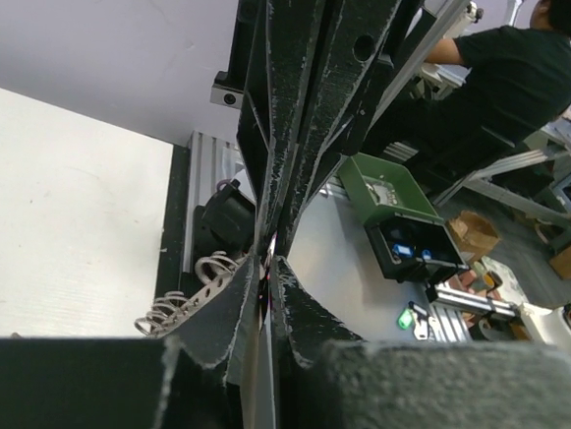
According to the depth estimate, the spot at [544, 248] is 358.4 centimetres from the camera.
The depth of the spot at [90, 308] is 50.7 centimetres.
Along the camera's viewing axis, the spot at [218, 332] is 8.1 centimetres out.
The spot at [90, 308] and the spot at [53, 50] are 44.8 centimetres apart.
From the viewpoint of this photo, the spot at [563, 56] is 157.9 centimetres away.
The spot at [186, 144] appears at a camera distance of 85.6 centimetres.
